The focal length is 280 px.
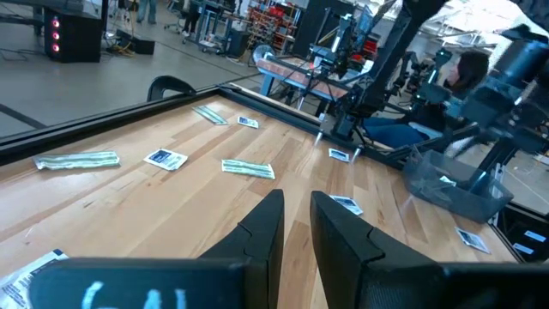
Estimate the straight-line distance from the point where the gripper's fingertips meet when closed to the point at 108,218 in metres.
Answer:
0.266

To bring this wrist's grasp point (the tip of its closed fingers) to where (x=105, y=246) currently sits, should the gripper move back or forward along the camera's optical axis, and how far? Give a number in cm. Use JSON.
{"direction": "forward", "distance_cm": 15.2}

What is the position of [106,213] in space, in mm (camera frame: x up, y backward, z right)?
(-60, -297, -183)

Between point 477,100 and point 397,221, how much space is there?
23.3 centimetres

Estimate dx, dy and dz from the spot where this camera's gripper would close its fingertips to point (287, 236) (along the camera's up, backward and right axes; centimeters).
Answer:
(-8.3, -24.8, 0.4)

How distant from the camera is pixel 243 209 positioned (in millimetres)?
376

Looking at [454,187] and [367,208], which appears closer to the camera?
[367,208]

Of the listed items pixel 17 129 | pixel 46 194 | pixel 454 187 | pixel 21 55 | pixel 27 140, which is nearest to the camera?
pixel 46 194

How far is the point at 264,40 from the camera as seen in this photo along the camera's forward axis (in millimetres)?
4170

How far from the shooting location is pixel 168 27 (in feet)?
16.093

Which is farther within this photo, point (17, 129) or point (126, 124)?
point (17, 129)

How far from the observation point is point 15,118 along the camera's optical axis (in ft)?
6.703

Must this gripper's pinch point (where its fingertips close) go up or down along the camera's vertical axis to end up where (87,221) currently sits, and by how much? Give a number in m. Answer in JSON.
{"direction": "down", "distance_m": 0.046}

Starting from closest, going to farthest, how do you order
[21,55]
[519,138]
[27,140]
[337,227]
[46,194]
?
[337,227] → [46,194] → [27,140] → [519,138] → [21,55]

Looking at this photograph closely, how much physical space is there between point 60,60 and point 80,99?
104.8cm

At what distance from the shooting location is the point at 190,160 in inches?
17.44

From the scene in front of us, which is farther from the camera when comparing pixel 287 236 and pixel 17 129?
pixel 17 129

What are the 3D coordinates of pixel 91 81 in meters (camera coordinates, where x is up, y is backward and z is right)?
(0.850, -3.072, -2.071)

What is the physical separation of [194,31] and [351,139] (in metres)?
4.748

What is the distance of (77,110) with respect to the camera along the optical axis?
2431mm

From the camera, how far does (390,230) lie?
457mm

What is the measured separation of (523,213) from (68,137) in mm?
1091

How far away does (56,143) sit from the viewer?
36.6 centimetres

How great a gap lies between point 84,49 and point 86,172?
3870mm

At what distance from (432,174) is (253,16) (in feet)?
13.640

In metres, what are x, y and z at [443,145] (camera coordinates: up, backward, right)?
(0.029, -0.685, 0.416)

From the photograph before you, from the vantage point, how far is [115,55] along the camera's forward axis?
4.037 meters
